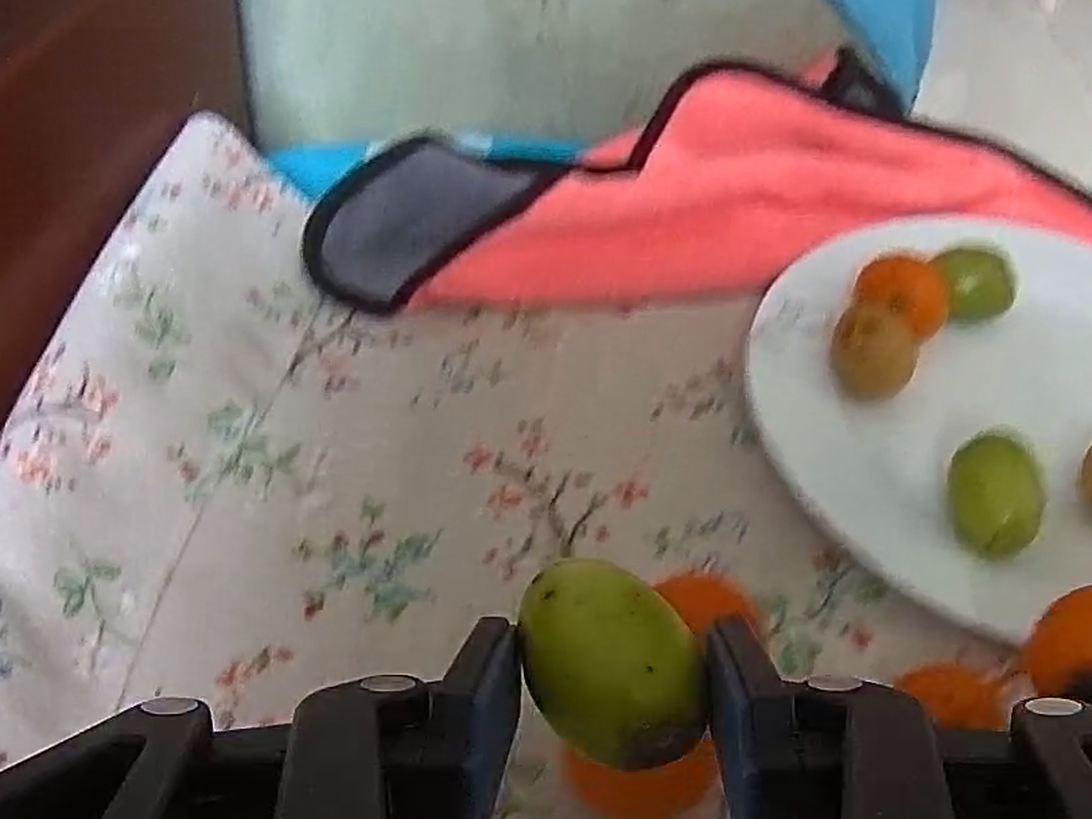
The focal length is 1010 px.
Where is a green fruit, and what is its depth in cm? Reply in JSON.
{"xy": [614, 668], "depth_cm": 13.7}
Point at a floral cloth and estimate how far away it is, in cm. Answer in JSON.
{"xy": [240, 492], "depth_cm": 28.1}
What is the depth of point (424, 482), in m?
0.286
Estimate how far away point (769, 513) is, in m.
0.282
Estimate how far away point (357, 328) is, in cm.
34.3
